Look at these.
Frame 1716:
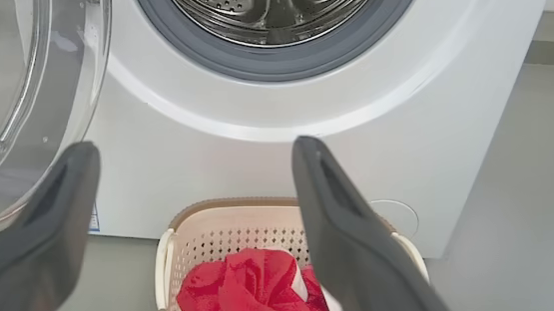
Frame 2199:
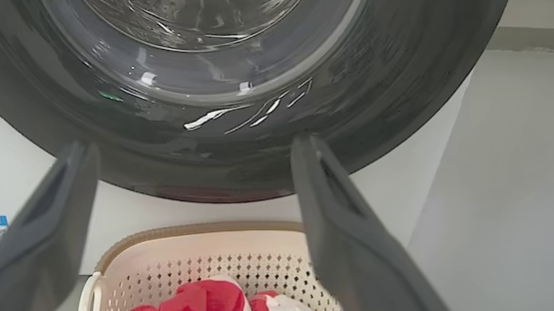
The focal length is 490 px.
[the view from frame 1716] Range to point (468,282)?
about 75.8 cm

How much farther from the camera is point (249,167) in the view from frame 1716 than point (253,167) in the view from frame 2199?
15.2 cm

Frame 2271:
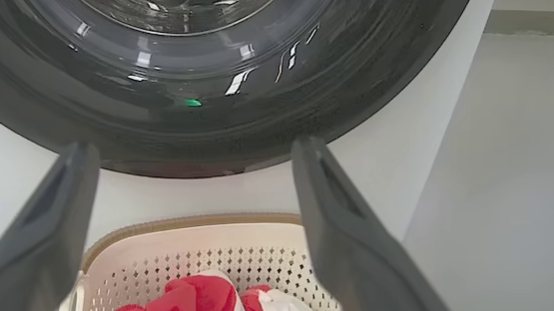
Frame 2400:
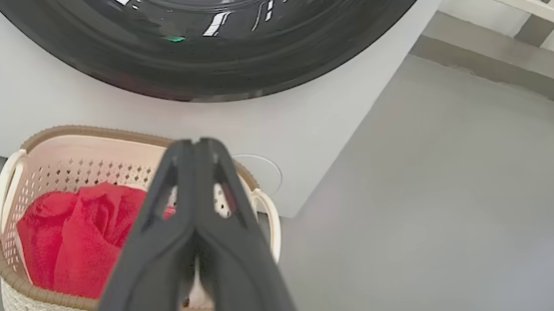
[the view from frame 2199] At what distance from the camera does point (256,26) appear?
about 48.2 cm

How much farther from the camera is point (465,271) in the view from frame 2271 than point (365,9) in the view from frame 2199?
28.8 cm

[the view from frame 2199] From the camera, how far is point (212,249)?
about 60.3 cm

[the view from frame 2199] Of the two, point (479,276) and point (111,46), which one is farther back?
point (479,276)

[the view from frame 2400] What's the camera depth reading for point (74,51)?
about 47.6 cm

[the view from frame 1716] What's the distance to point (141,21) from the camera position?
about 52.9 cm

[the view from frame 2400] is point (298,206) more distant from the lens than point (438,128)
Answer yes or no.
no

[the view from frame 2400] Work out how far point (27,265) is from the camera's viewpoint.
about 48.5 cm

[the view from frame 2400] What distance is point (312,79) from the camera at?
about 52.6 cm

